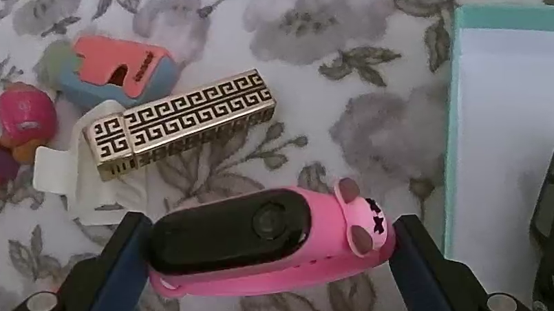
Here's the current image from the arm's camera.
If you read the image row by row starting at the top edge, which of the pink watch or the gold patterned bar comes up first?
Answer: The gold patterned bar
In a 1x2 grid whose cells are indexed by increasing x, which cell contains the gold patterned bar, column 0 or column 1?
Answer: Column 0
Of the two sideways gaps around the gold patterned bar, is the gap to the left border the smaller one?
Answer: Yes
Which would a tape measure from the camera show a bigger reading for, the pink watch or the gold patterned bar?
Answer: The gold patterned bar
